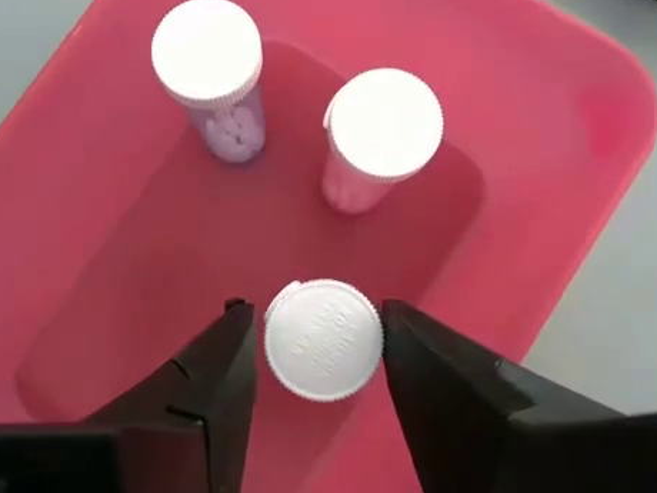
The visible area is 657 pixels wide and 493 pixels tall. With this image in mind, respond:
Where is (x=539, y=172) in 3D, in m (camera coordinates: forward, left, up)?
(0.183, -0.079, 0.028)

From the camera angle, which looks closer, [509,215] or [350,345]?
[350,345]

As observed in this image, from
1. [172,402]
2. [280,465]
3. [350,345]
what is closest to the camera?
[172,402]

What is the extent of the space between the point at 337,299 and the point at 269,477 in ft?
0.297

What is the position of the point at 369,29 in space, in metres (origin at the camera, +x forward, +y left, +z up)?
(0.188, -0.016, 0.087)

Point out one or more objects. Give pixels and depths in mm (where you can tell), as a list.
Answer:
- pink bin (574, 120)
- bottle (322, 342): 107 mm

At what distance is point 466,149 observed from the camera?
184mm

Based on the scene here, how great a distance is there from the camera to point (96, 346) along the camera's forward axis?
16.4 cm

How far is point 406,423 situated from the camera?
0.093 m

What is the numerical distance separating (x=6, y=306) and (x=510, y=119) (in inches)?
8.04

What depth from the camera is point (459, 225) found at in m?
0.180

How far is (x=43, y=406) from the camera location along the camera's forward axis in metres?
0.160

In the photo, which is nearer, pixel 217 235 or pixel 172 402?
pixel 172 402

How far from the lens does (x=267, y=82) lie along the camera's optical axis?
0.182 m

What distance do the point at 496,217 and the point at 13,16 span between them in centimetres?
20.9

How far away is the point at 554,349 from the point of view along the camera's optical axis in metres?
0.176

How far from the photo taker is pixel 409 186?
0.593ft

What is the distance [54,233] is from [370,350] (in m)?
0.132
